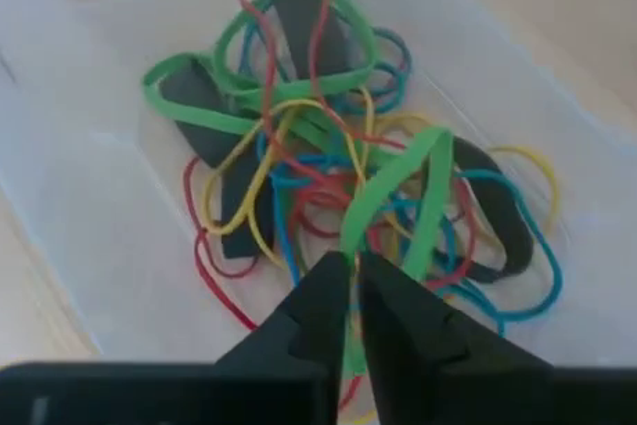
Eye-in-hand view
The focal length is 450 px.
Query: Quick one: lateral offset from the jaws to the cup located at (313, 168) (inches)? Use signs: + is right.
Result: not in this picture
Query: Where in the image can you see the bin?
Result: (47, 164)
